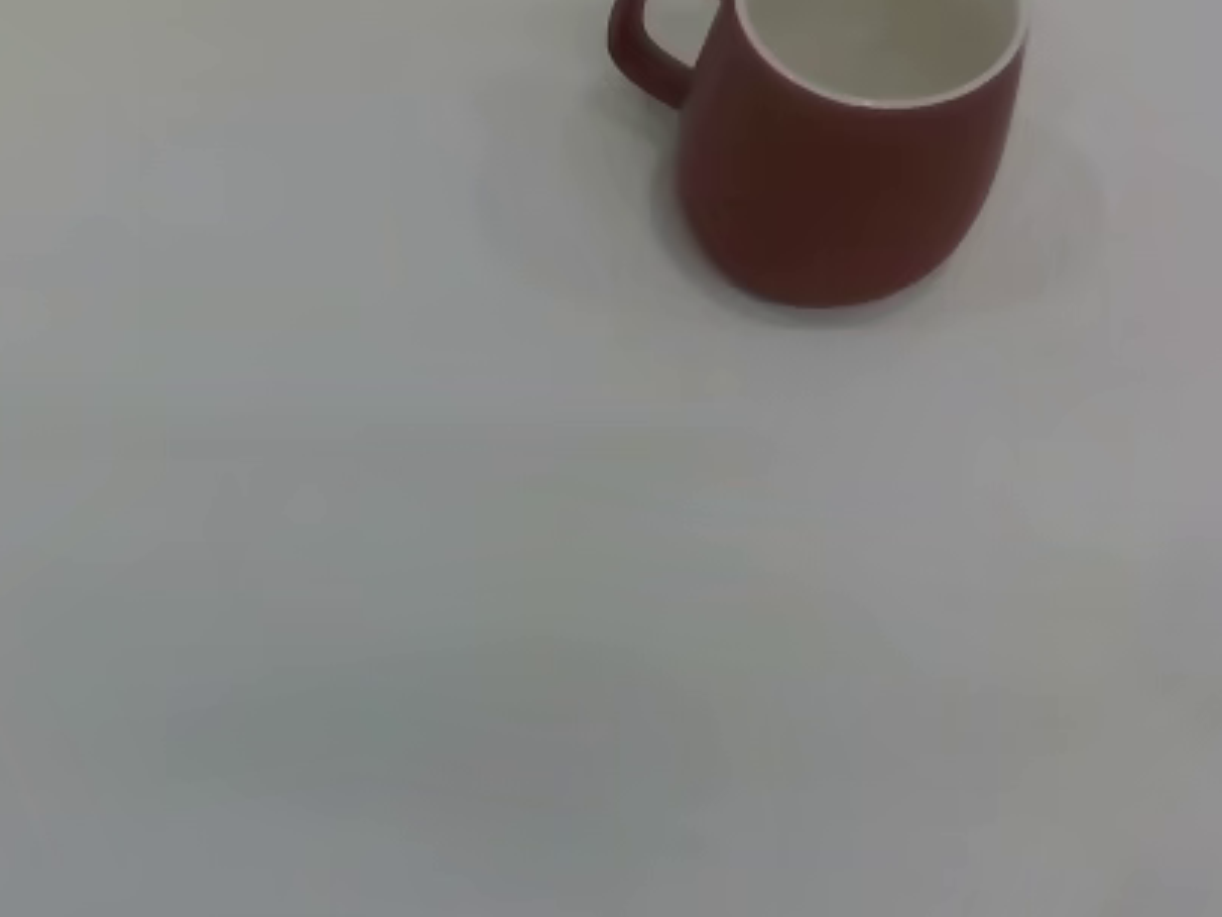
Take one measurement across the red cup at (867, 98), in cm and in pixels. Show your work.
Real size: about 9.8 cm
Edge pixels: (681, 131), (1018, 73)
Size in the image = sqrt((1018 - 681)^2 + (131 - 73)^2) = 342 px
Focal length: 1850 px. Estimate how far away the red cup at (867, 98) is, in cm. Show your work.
Distance = focal length * real size / size in the image = 1850 * 9.8 / 342 = 53.0 cm
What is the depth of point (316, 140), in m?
0.596
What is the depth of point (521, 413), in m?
0.550
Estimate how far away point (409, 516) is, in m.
0.535
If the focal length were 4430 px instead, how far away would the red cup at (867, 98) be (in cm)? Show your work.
Distance = focal length * real size / size in the image = 4430 * 9.8 / 342 = 126.9 cm
